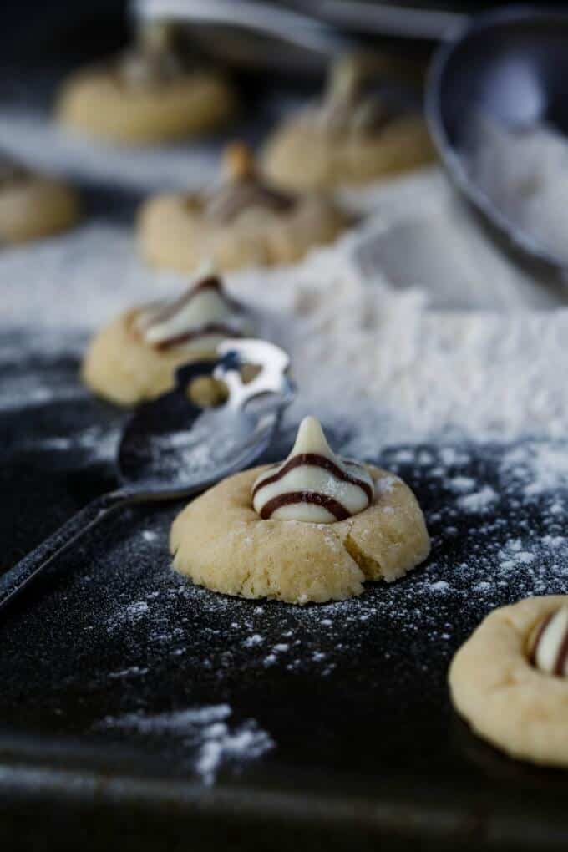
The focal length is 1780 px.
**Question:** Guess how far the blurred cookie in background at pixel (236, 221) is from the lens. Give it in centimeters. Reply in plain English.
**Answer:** The blurred cookie in background at pixel (236, 221) sits 44.2 centimetres from the camera.

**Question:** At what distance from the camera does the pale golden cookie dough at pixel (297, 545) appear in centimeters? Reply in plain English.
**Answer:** The pale golden cookie dough at pixel (297, 545) lies at roughly 29.9 centimetres from the camera.

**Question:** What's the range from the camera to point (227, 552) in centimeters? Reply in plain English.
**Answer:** Point (227, 552) has a depth from the camera of 30.2 centimetres.

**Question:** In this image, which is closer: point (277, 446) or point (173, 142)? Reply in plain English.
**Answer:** In the comparison between point (277, 446) and point (173, 142), the closer to the camera is point (277, 446).

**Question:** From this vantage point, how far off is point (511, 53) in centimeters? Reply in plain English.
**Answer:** Measured from the camera, point (511, 53) is 44.9 centimetres away.

